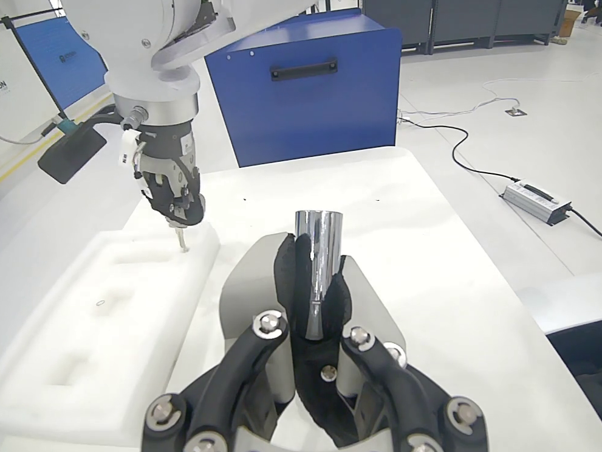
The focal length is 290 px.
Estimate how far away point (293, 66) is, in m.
0.597
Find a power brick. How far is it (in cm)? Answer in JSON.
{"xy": [536, 202], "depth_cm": 129.3}
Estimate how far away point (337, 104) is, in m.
0.649
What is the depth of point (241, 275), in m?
0.103
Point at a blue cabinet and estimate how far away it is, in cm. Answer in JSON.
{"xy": [308, 87], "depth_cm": 62.3}
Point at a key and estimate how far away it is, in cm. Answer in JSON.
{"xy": [181, 241], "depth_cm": 40.9}
